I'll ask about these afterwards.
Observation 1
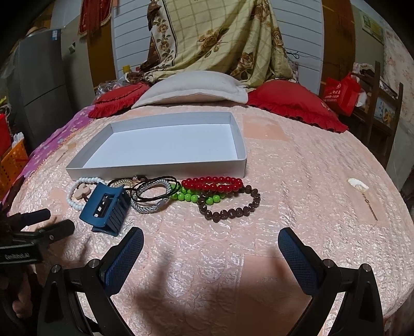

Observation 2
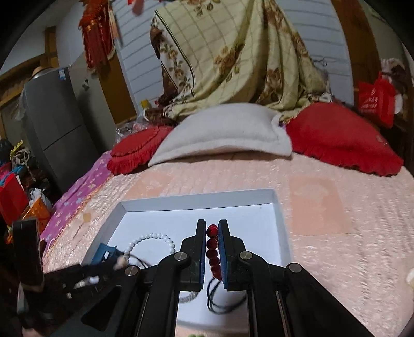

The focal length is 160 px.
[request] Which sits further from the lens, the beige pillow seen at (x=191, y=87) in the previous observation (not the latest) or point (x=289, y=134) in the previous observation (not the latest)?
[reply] The beige pillow seen at (x=191, y=87) in the previous observation (not the latest)
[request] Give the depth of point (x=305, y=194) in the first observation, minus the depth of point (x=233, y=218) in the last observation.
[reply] -2.4 in
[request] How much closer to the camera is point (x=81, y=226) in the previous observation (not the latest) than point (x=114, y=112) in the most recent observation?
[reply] 43.0 in
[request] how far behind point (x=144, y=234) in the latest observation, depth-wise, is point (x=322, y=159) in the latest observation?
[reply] 1.6 in
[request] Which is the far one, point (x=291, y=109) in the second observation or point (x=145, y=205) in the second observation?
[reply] Point (x=291, y=109) in the second observation
